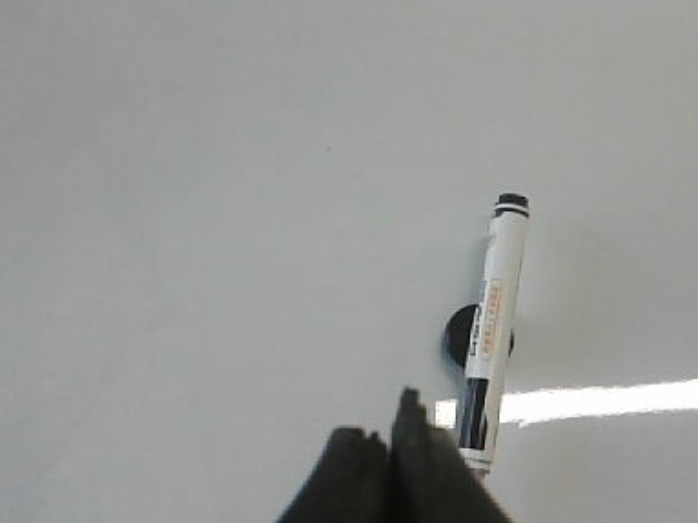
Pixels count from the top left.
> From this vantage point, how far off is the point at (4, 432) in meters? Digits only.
0.378
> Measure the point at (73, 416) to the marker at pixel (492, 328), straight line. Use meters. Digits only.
0.178
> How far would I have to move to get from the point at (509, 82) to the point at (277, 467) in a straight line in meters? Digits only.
0.201
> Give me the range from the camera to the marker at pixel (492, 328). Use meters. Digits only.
0.361
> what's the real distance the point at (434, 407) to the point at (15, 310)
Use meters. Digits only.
0.184
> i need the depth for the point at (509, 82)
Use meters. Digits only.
0.412
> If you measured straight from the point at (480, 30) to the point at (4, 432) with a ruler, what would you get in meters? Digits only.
0.275
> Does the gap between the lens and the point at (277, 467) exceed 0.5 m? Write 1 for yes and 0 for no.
0
